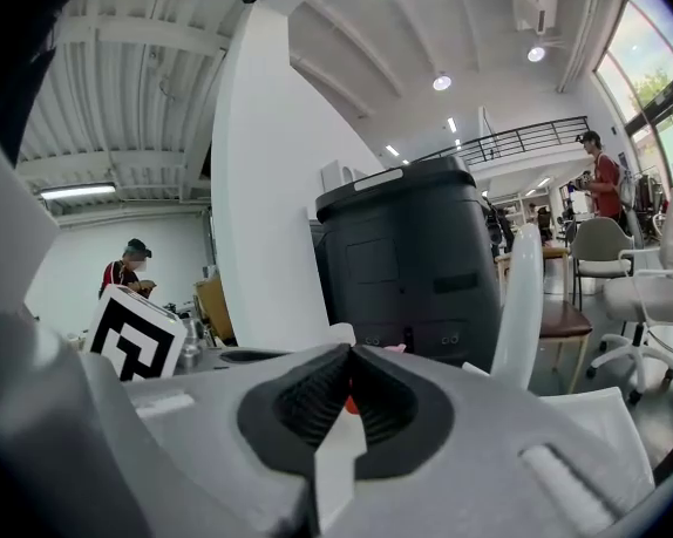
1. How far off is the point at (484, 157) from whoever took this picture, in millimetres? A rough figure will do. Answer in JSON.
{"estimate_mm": 3592}
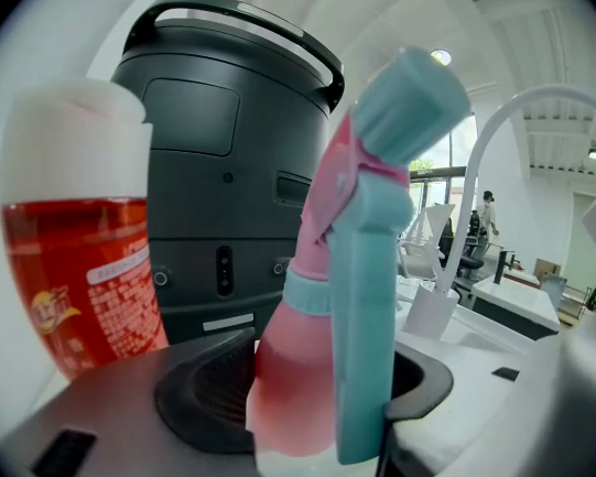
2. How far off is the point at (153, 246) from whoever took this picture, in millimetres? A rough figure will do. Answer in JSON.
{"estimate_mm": 208}
